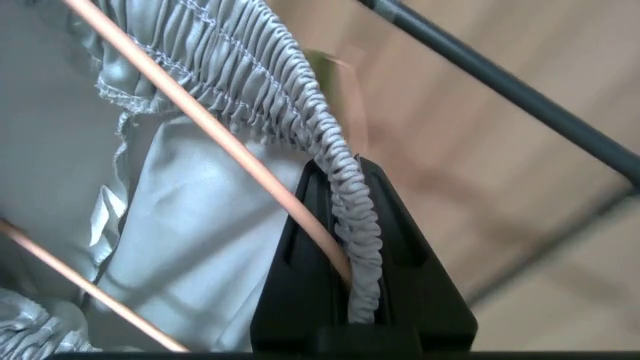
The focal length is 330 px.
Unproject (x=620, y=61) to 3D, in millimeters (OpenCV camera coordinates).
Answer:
(469, -189, 506)

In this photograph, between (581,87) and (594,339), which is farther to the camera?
(594,339)

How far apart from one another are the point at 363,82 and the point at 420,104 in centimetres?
12.1

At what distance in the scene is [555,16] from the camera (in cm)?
50.0

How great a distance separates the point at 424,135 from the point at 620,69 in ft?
1.035

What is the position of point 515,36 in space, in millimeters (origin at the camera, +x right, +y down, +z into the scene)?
(320, -239, 530)

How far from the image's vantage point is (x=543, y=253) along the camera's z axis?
2.411ft

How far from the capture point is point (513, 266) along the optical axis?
0.777 meters

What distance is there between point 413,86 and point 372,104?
88 mm

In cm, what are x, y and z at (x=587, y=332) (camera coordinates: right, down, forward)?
(66.5, 37.4, 80.7)

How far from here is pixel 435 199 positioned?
747 mm

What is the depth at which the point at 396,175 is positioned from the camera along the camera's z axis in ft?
2.449

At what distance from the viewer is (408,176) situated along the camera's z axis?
0.738 meters

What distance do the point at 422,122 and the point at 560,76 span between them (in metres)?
0.235

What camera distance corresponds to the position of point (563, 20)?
0.500 meters

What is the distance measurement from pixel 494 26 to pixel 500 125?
0.592 ft

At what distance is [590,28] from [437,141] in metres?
0.289

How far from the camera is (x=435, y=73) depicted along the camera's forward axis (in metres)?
0.602

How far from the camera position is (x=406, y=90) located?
0.634m
